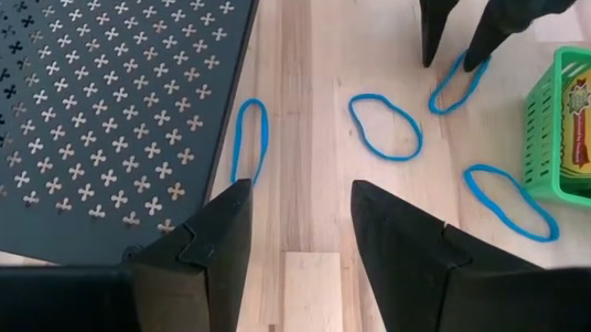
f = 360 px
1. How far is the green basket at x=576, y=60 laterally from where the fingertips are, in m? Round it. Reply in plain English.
Something like 0.21 meters right.
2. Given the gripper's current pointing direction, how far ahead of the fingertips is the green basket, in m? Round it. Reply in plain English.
Roughly 0.16 meters ahead of the tips.
